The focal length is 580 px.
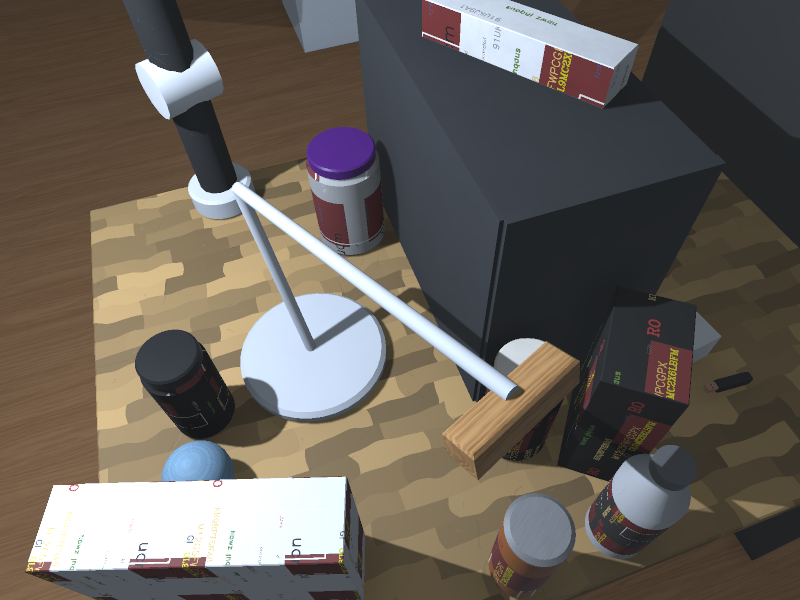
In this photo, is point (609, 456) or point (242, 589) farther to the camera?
point (609, 456)

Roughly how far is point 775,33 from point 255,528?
84.0cm

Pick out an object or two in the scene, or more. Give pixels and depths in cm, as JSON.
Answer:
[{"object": "box", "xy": [630, 383], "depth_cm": 44.4}, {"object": "bottle", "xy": [641, 501], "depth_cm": 44.4}]

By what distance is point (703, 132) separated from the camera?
2.988 ft

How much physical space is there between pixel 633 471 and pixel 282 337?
0.398 meters

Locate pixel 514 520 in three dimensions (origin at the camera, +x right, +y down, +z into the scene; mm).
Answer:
(85, 164, 433)

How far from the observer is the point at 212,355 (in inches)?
26.95

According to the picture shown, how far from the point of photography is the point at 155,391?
53.8cm

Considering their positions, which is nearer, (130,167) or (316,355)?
(316,355)

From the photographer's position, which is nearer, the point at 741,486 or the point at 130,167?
the point at 741,486

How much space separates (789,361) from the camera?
0.654 meters

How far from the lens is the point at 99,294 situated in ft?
2.443

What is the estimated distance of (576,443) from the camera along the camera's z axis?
1.773 feet

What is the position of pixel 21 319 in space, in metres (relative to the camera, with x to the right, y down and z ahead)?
(-0.974, 0.050, 1.495)

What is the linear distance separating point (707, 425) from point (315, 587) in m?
0.431

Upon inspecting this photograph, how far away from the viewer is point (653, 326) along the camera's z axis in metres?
0.473

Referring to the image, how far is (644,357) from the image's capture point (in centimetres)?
45.7

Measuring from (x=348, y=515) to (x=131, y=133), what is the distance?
187.2cm
